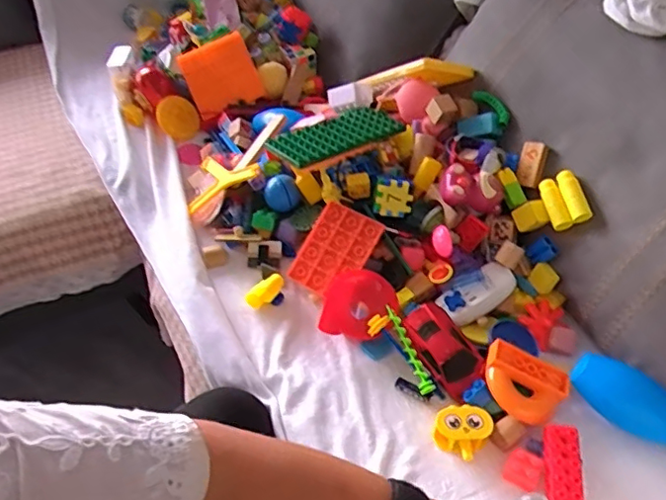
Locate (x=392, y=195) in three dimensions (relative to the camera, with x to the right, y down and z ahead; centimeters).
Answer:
(8.2, -7.5, 79.5)

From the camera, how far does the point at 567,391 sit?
0.671 metres

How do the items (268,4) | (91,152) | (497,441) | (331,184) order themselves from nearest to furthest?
(497,441) → (331,184) → (91,152) → (268,4)

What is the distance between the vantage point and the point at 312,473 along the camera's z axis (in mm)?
307

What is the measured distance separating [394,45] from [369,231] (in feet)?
1.431

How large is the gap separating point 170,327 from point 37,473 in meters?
0.627

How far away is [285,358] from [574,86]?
0.518 meters

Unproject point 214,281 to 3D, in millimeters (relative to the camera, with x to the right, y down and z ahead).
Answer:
(-164, 43, 810)

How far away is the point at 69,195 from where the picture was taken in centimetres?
94.7

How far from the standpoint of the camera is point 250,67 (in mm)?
1144

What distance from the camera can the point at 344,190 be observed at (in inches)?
32.72

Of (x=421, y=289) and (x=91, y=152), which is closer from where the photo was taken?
(x=421, y=289)

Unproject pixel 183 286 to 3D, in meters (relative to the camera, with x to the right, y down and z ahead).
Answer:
(-0.208, 0.050, 0.808)

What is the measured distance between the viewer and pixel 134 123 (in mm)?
1066

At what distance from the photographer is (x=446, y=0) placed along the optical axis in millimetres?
1012

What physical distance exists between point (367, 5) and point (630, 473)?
2.801 ft

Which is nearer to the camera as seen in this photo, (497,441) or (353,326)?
(497,441)

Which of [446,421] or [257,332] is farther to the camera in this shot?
[257,332]

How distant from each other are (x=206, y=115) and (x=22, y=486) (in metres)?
0.904

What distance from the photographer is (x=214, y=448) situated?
29.4cm

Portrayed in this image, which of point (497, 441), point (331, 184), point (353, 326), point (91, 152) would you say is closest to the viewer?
point (497, 441)

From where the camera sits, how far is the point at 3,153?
1022 mm

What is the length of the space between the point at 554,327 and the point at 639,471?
0.611 ft
